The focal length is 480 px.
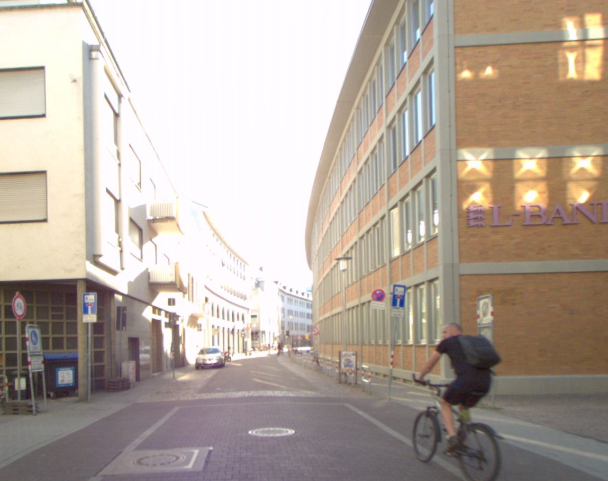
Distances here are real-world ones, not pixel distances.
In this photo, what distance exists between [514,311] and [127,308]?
521 inches

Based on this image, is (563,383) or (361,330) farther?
(361,330)

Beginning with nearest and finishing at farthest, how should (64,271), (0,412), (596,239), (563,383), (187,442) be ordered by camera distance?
(187,442) → (0,412) → (64,271) → (563,383) → (596,239)

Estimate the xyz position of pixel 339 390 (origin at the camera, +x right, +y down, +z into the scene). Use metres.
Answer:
(1.25, 5.37, 17.07)

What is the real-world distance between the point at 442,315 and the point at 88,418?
396 inches

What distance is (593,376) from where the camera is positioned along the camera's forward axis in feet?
47.4

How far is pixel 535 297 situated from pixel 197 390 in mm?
10917

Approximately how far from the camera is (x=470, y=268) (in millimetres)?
14595

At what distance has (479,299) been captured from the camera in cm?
1449

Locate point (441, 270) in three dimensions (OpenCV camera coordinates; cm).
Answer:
(375, 96, 1458)

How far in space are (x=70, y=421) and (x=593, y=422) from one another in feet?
37.0

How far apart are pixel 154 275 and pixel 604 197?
1684 cm

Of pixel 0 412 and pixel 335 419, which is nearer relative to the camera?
pixel 335 419

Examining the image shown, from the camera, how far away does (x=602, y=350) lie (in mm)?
14600

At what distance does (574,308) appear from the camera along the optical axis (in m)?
14.7

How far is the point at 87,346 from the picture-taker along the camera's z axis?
15292 millimetres

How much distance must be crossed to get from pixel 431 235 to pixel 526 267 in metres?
2.73

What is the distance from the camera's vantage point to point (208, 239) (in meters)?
53.9

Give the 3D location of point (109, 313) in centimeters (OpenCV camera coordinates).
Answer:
(-697, 248, 1618)

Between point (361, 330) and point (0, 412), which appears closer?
point (0, 412)

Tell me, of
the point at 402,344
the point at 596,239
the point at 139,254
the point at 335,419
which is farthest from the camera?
the point at 139,254

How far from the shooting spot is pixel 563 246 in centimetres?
1506

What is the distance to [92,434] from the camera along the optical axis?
8560 mm
